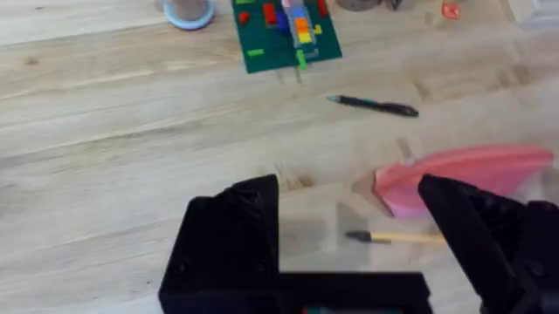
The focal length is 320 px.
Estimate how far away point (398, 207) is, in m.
0.445
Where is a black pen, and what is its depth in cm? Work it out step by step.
Location: (400, 109)
Opposite edges: (329, 96), (418, 113)
Span in pixels = sqrt((418 - 329)^2 + (113 - 96)^2) = 91 px
Actual span ≈ 14.3 cm
Distance from the camera = focal length * actual span / span in pixels = 320 * 14.3 / 91 = 50.3 cm
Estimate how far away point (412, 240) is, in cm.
45.5
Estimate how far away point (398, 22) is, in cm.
55.5
